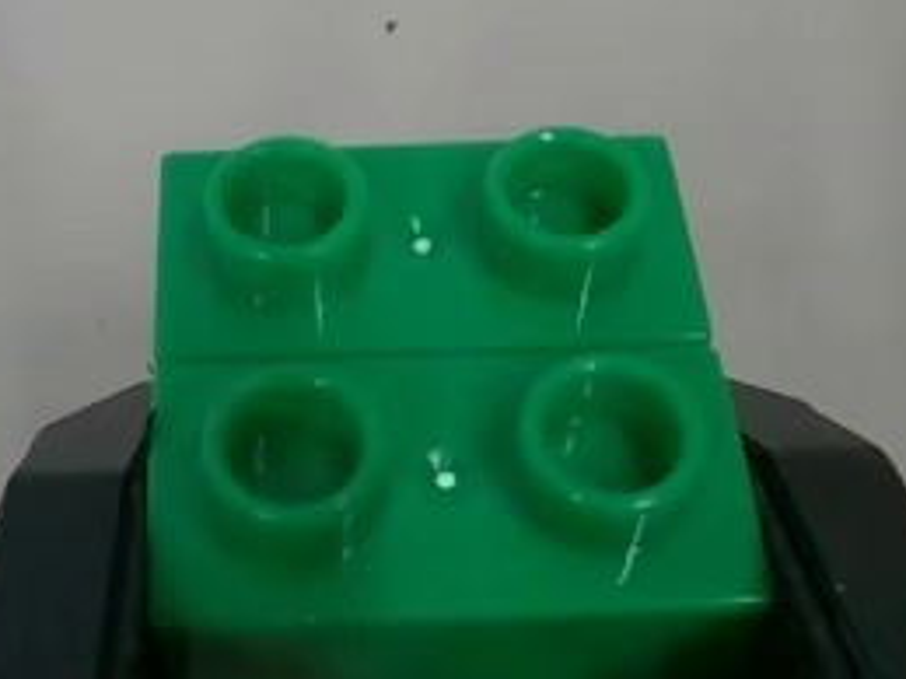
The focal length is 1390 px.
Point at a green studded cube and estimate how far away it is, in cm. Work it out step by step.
Position in the image: (453, 540)
Opposite edges: (147, 489), (744, 466)
Size in the image = sqrt((744 - 147)^2 + (489 - 466)^2) = 597 px
Actual size: about 3.3 cm
Depth = focal length * actual size / size in the image = 1390 * 3.3 / 597 = 7.7 cm
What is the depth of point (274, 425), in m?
0.08
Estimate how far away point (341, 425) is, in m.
0.08
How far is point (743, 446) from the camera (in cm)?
8.1
